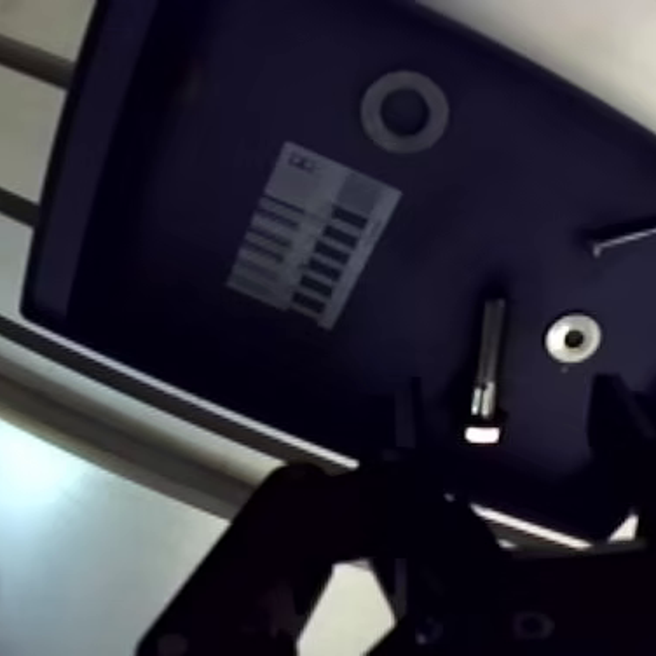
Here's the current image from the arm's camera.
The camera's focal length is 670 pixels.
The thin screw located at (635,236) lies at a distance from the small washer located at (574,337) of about 3.9 cm.
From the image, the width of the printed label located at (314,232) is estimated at 3.5 cm.
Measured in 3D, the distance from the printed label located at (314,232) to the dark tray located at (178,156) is 4.6 cm.
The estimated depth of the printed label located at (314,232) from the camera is 19.2 cm.
